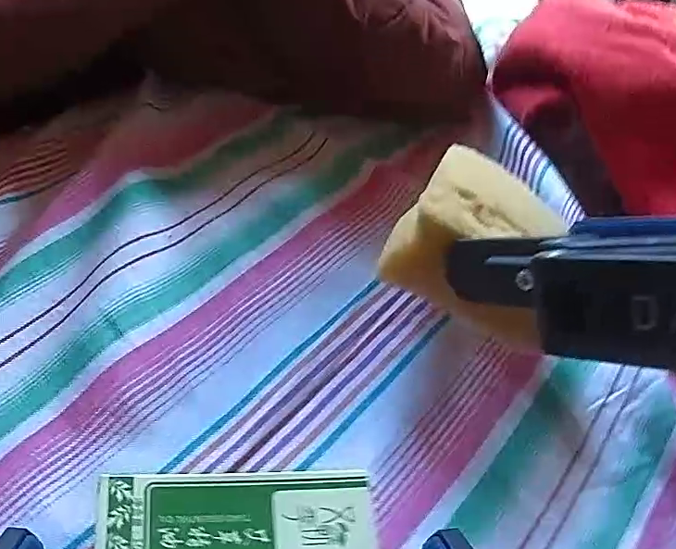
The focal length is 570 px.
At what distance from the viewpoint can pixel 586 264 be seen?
0.315 feet

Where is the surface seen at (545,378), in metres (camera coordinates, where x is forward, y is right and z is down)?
(0.211, 0.082, 0.037)

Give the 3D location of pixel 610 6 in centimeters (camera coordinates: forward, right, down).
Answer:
(29.7, 17.3, -17.0)

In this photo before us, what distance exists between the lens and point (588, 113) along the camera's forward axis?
10.21 inches

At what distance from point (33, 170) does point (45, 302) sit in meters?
0.085

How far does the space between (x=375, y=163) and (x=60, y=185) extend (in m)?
0.149

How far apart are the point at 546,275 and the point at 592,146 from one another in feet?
0.643

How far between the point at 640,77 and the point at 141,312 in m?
0.258

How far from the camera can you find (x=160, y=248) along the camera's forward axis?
219mm

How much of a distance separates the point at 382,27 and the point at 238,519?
0.700 ft

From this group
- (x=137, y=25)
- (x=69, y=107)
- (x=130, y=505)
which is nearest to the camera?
(x=130, y=505)

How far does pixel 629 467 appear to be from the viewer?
0.616 feet

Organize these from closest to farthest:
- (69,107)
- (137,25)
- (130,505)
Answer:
(130,505), (137,25), (69,107)

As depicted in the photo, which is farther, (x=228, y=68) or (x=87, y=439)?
(x=228, y=68)

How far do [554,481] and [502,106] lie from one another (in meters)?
0.226

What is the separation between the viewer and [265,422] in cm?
17.8

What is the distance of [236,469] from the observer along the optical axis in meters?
0.165

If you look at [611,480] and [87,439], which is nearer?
[87,439]

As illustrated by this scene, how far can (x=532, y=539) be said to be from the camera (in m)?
0.165

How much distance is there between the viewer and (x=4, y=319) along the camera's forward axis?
0.184 m

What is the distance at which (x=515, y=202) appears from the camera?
0.196 m

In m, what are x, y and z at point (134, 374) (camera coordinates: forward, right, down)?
(0.180, -0.068, 0.033)

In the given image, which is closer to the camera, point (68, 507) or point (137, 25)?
point (68, 507)
